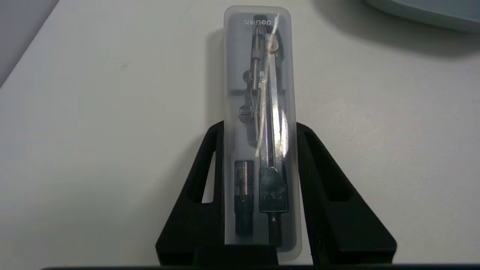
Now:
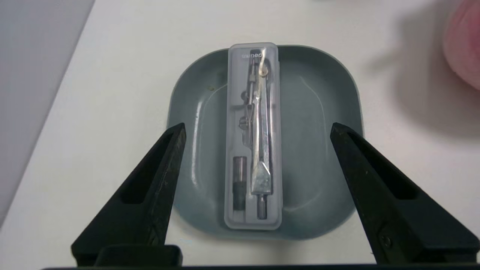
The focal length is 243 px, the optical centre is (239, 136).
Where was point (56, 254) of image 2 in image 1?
[147, 28]
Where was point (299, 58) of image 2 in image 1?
out of view
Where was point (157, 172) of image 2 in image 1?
on the gripper
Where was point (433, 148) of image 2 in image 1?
out of view
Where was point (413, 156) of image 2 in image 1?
out of view
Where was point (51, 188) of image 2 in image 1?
out of view
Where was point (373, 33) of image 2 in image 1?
out of view
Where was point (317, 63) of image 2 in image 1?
out of view
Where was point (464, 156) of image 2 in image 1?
out of view
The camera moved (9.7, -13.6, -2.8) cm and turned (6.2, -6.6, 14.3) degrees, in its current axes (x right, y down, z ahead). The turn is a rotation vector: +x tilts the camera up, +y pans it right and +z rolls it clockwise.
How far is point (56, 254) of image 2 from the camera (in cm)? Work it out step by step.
Same point in image 1: (147, 28)
Lens distortion: small
With the camera's turn undone = (147, 28) rotated by (-6.2, 6.6, -14.3) degrees = (162, 82)
Shift in y = 82 − 254 = -172 px
Pixels from centre = 82 − 136 = -54 px
Depth = (focal length × move down − pixels from centre × move ahead) ÷ shift = (243 × (-13.6) − (-54) × (-2.8)) ÷ (-172) = (-3304.8 − 151.2) ÷ (-172) = -3456 ÷ (-172) = 20.1 cm
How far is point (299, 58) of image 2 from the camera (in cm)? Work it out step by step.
Same point in image 1: out of view, so can't triangulate
Depth ≈ 19.3 cm
